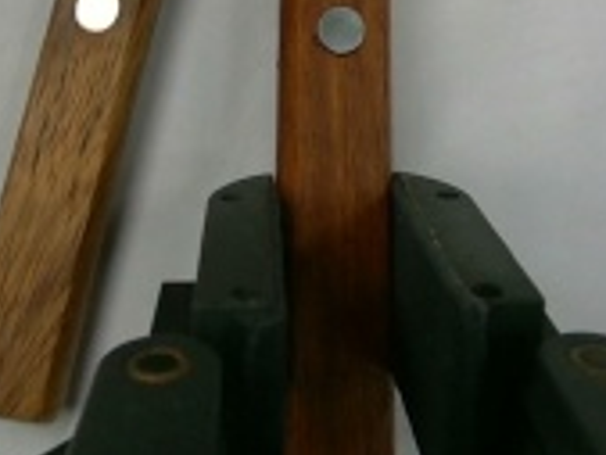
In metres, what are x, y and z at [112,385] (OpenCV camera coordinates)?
(-0.016, 0.013, 0.064)

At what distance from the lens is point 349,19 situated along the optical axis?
9.0 centimetres

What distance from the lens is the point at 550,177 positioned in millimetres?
120

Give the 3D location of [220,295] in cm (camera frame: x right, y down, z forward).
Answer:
(-0.8, 0.6, 7.2)

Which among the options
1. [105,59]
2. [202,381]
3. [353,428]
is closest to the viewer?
[202,381]

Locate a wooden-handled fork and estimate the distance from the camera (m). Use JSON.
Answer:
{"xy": [335, 116], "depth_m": 0.090}

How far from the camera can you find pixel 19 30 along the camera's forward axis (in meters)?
0.120

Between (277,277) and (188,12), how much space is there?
0.060 meters

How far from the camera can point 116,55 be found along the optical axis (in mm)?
111

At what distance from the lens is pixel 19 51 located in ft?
0.395

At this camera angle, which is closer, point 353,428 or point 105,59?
point 353,428

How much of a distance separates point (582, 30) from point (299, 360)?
0.068 metres

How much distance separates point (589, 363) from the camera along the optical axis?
68mm

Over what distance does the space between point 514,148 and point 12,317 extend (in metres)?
0.080

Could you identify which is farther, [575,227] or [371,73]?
[575,227]

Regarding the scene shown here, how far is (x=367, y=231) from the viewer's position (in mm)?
92

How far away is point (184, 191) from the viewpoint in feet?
0.397
